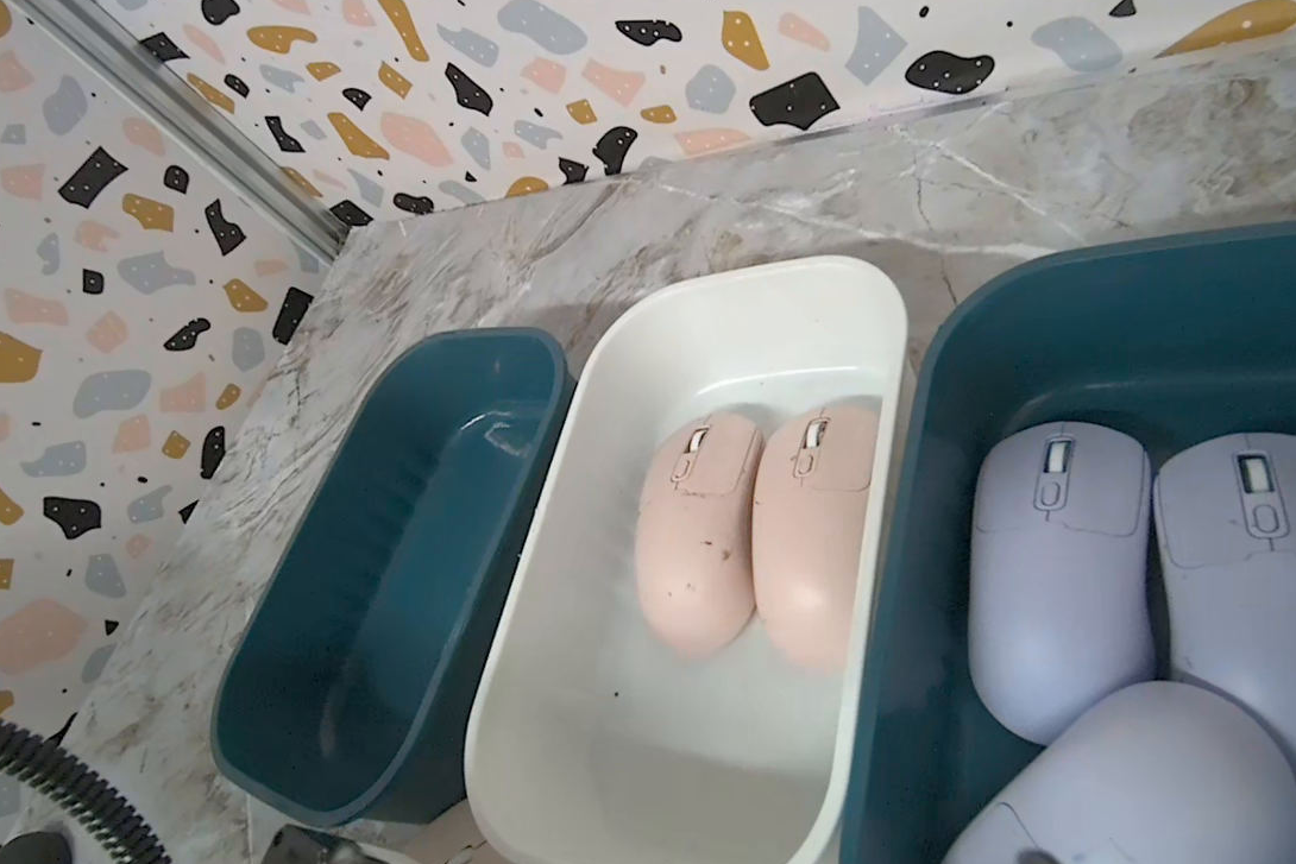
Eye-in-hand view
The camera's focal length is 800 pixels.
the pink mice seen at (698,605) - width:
5 cm
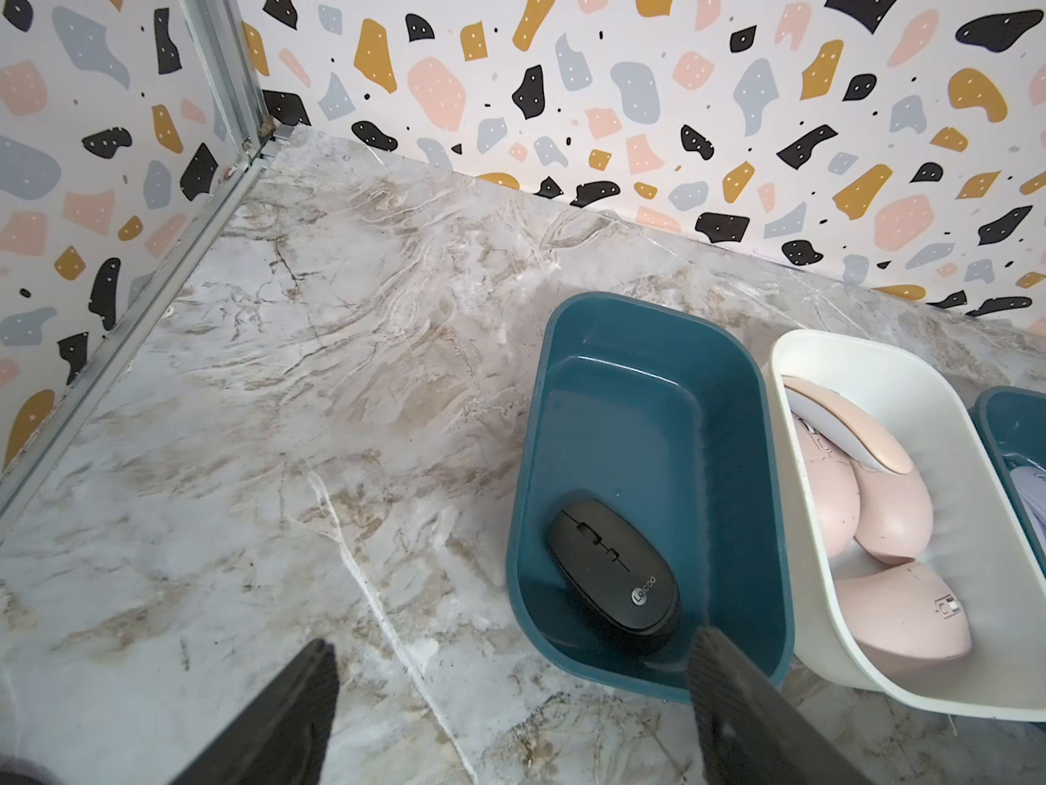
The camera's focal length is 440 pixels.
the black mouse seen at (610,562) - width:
6 cm
